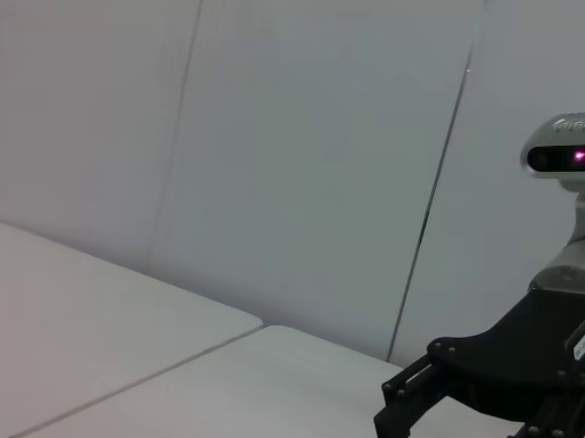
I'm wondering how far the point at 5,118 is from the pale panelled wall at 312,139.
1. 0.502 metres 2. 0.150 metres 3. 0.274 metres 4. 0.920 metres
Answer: 1. 0.502 metres
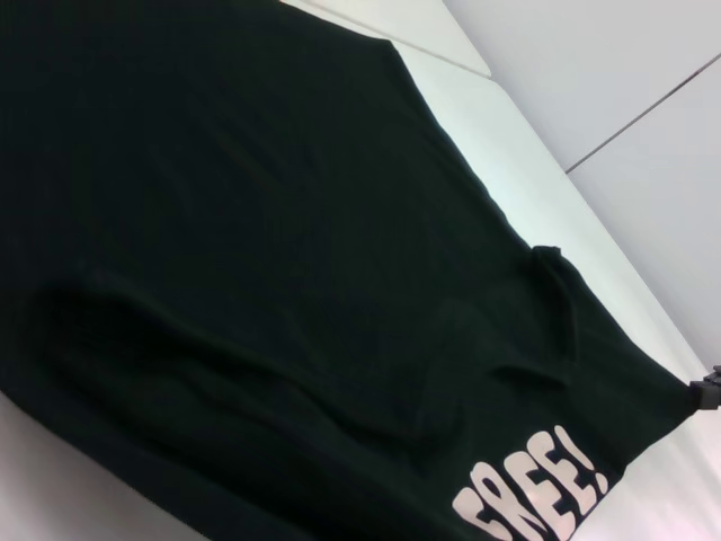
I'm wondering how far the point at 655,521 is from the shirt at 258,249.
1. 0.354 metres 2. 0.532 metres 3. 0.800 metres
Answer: 1. 0.354 metres
